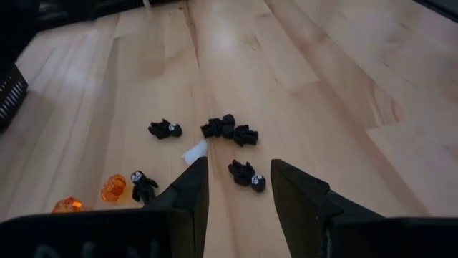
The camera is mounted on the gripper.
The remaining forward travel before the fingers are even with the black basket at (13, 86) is 20.6 centimeters.
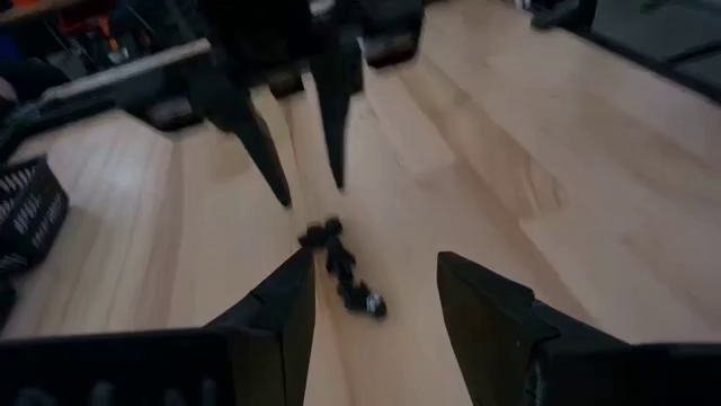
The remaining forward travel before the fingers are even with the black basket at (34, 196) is 22.0 centimeters.
